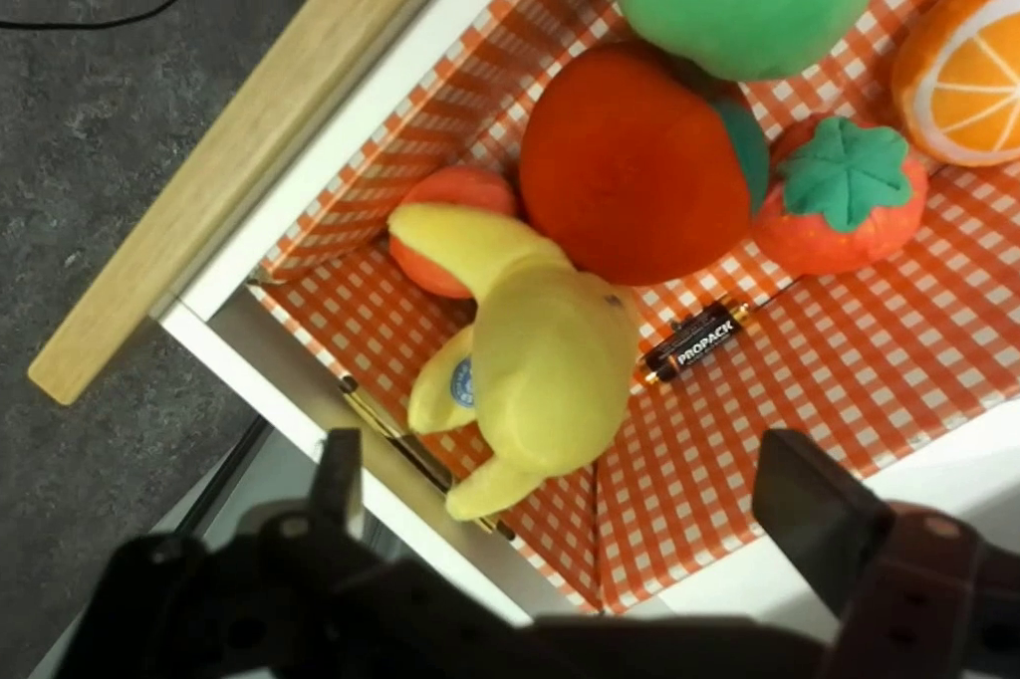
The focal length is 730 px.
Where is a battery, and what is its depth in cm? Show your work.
Position in the image: (695, 339)
Edge pixels: (645, 374), (742, 301)
Size in the image = sqrt((742 - 645)^2 + (374 - 301)^2) = 121 px
Actual size: about 5.0 cm
Distance = focal length * actual size / size in the image = 730 * 5.0 / 121 = 30.2 cm
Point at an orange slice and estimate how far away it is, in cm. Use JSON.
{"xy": [984, 85], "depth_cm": 22.9}
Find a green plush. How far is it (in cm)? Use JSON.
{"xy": [750, 30], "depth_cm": 18.8}
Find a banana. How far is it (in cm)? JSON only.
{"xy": [551, 368], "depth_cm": 20.2}
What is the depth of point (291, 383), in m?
0.276
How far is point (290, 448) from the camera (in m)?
0.675
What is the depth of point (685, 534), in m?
0.266
